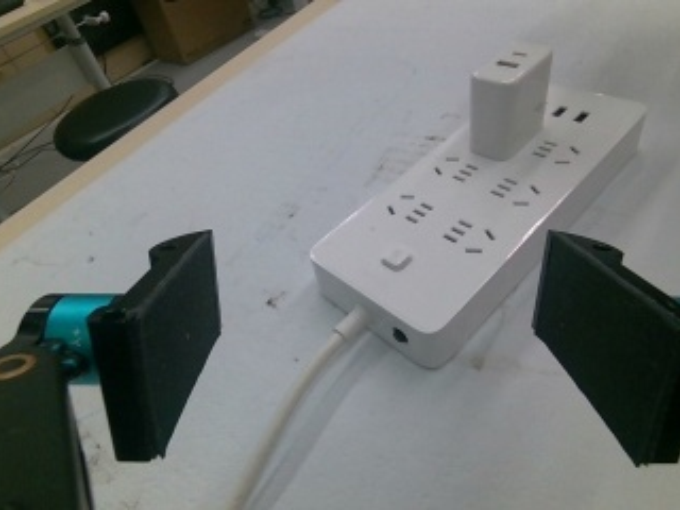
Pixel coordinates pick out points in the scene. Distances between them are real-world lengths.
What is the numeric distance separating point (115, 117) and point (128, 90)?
14.1 centimetres

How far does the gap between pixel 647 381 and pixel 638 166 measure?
0.269 metres

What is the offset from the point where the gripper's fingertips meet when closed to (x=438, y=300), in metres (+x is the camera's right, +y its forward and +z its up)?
(0.036, 0.098, -0.013)

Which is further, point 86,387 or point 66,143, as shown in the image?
point 66,143

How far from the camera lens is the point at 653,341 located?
71 mm

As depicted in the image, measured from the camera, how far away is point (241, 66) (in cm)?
52.7

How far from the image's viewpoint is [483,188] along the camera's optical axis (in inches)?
10.17

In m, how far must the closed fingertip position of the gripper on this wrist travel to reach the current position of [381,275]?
0.115

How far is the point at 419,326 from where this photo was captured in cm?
20.4

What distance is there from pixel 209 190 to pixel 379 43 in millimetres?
265

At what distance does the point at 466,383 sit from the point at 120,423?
0.170m

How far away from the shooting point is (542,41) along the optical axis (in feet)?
1.411

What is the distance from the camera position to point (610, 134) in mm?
269

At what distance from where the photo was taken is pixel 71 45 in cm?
158.5

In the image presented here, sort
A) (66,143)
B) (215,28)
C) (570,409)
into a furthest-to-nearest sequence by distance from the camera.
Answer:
(215,28), (66,143), (570,409)

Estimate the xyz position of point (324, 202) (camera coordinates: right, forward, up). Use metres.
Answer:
(-0.011, 0.325, 0.037)

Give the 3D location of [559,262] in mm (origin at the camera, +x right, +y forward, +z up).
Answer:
(46, 97, -2)

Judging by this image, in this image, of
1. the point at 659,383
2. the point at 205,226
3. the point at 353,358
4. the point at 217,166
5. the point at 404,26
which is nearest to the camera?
the point at 659,383

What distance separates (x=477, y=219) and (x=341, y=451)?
0.133m

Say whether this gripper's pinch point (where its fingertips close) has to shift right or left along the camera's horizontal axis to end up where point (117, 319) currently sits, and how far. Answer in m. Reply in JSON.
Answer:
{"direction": "left", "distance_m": 0.043}

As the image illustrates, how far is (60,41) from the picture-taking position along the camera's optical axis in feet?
5.506

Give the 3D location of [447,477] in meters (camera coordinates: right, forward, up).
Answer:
(0.044, 0.187, -0.090)

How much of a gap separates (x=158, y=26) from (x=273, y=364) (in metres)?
2.591

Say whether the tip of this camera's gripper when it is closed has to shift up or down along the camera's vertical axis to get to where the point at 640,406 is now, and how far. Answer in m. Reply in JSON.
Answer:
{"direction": "down", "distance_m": 0.017}

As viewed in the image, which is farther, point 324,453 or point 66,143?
point 66,143

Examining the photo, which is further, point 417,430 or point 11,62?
point 11,62

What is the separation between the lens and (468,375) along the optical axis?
215 mm
